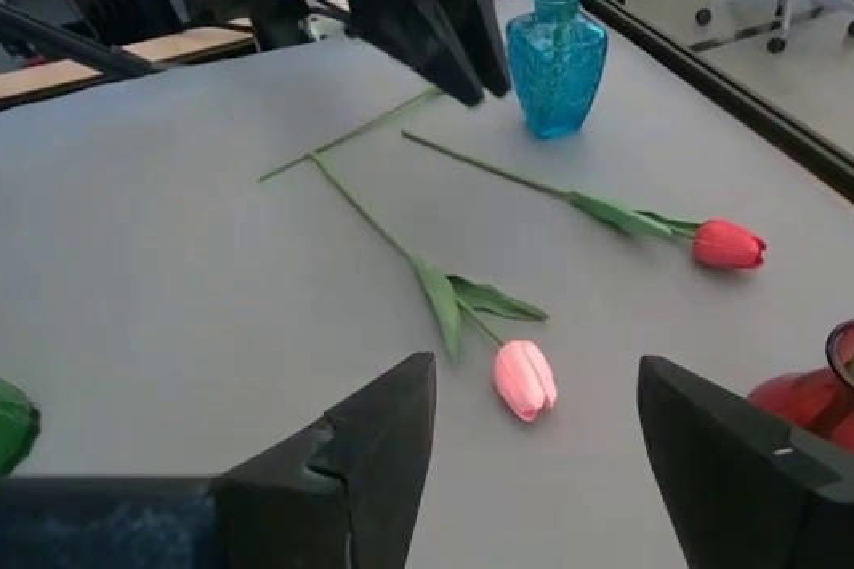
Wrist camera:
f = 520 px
Treated as a south-up map, would the blue vase lie to the north of the leaf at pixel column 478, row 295?
A: no
B: yes
-> A: no
Which side edge, right or left, would the blue vase leave the frame through if it took the longest horizontal path out?
A: right
B: left
-> B: left
